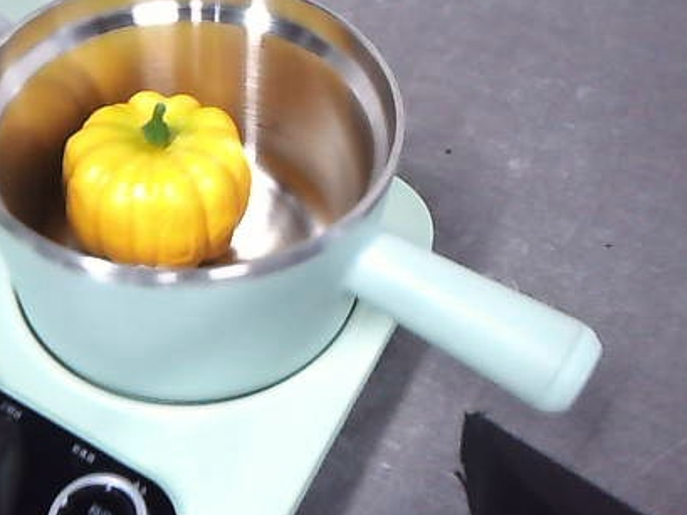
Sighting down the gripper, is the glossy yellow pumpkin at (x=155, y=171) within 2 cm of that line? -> No.
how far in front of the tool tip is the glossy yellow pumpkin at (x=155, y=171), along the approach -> 18.8 cm.
